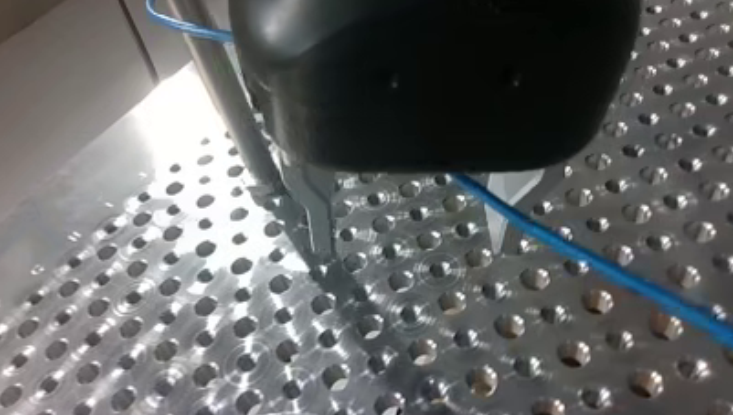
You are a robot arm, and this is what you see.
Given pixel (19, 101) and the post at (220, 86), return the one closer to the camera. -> the post at (220, 86)
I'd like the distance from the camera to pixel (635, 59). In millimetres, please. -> approx. 247 millimetres
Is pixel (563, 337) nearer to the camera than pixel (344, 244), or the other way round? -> pixel (563, 337)
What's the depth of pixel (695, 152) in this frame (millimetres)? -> approx. 205 millimetres
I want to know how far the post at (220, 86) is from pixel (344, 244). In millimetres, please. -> approx. 73 millimetres
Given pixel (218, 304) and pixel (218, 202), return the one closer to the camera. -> pixel (218, 304)
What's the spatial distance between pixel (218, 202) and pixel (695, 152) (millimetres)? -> approx. 190 millimetres
